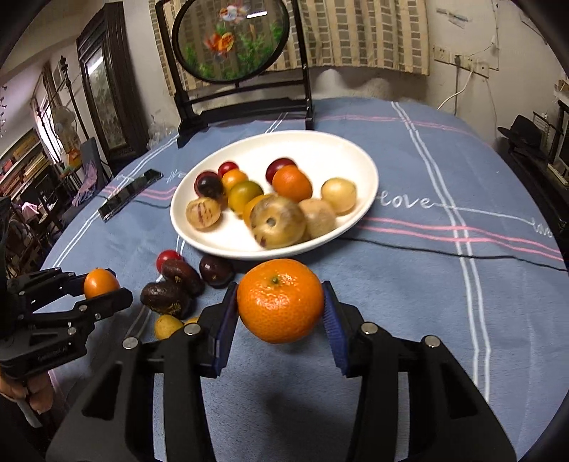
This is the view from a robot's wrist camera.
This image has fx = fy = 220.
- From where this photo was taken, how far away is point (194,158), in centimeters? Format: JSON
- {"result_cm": 40.8}
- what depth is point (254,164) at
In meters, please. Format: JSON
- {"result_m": 0.328}
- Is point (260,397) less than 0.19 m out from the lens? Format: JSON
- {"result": true}
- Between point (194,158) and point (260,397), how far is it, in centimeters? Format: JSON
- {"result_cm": 42.6}
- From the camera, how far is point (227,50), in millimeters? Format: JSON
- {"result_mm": 372}
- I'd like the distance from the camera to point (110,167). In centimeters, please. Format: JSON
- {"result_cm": 147.4}
